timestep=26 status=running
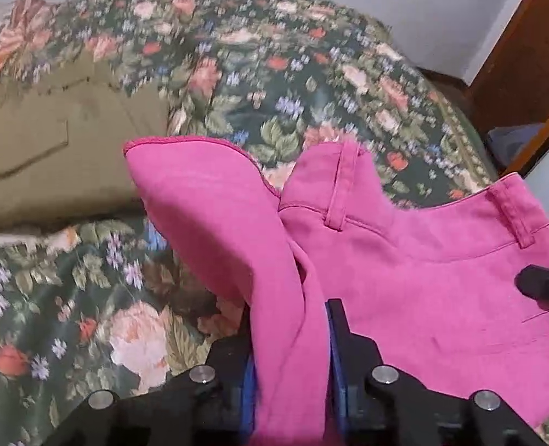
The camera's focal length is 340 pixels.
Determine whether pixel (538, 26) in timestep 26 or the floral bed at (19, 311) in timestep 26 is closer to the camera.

floral bed at (19, 311) in timestep 26

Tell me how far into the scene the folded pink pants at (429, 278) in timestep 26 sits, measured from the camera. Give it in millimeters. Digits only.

163

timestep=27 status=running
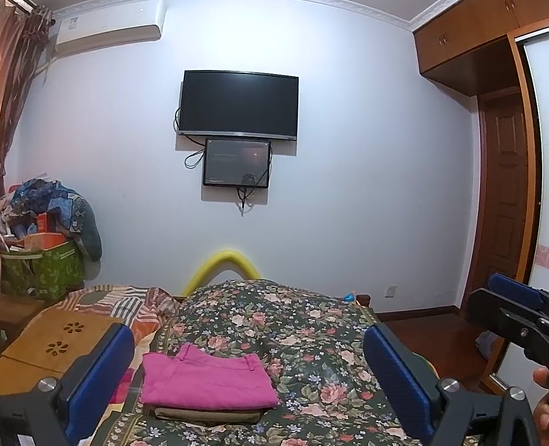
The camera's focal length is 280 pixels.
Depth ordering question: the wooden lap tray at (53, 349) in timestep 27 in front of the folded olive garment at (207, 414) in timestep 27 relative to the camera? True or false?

False

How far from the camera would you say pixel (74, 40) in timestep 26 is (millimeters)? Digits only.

395

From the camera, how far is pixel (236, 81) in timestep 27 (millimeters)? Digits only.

1574

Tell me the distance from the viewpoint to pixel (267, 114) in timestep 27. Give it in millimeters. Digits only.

1631

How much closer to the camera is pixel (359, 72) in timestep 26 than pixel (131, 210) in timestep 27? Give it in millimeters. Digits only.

1227

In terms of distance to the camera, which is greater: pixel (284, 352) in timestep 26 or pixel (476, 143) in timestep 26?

pixel (476, 143) in timestep 26

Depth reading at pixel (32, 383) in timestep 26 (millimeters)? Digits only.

146

